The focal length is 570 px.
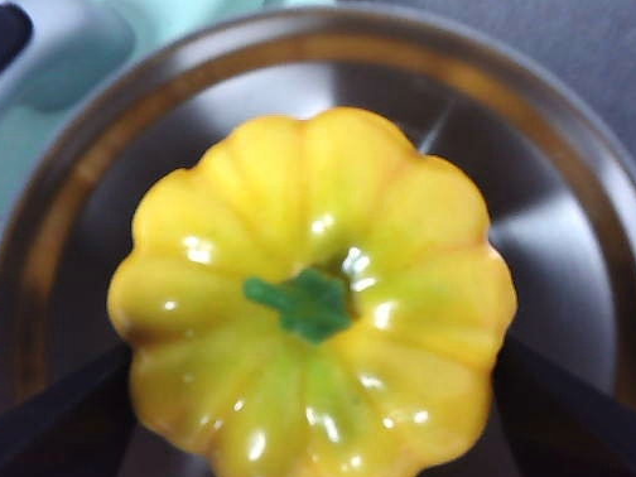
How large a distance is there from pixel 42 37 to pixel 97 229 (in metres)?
0.05

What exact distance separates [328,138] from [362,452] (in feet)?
0.19

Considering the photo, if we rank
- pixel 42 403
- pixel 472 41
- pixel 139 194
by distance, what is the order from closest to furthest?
pixel 42 403
pixel 472 41
pixel 139 194

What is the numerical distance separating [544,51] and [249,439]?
24.3cm

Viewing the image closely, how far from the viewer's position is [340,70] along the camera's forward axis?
140 mm

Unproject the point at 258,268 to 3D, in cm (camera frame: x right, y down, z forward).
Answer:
(-1.1, 0.6, 10.6)

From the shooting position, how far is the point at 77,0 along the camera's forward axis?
154 millimetres

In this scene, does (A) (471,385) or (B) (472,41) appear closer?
(A) (471,385)

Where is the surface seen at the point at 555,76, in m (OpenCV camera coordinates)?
(0.113, -0.077, 0.270)

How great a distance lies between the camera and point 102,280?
0.15 meters

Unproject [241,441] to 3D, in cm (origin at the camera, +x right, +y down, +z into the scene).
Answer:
(-1.3, 3.5, 9.9)

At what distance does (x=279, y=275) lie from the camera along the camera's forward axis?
0.11m

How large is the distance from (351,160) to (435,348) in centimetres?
3.9

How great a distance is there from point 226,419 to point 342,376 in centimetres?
2.2

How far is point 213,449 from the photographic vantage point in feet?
0.34

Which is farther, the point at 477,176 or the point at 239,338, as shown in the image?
the point at 477,176

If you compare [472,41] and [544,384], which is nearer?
[544,384]

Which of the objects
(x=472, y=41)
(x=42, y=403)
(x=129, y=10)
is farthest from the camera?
(x=129, y=10)

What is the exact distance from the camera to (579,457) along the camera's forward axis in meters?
0.09

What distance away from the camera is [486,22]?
0.27 meters

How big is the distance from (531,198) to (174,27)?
12.1 cm

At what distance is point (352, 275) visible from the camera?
0.11m

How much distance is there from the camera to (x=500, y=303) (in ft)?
0.35
